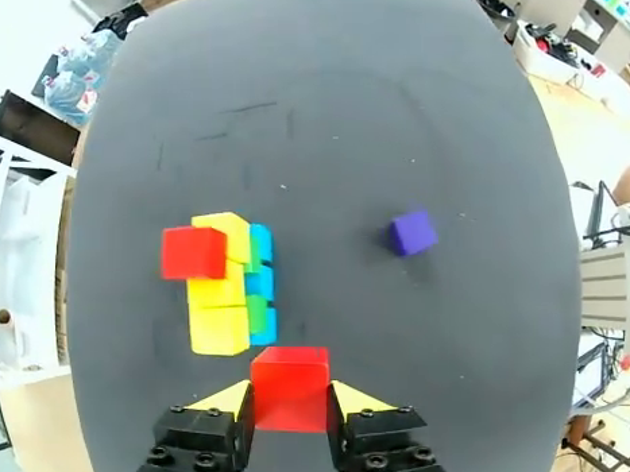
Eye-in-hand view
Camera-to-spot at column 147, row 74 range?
13.6 inches.
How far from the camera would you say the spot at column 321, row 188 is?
10.7 inches.
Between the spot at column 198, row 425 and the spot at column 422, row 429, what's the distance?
2.6 inches.
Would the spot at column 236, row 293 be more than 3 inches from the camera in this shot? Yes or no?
Yes.
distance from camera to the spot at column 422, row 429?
2.5 inches.
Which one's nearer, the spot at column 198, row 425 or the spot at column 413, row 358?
The spot at column 198, row 425.
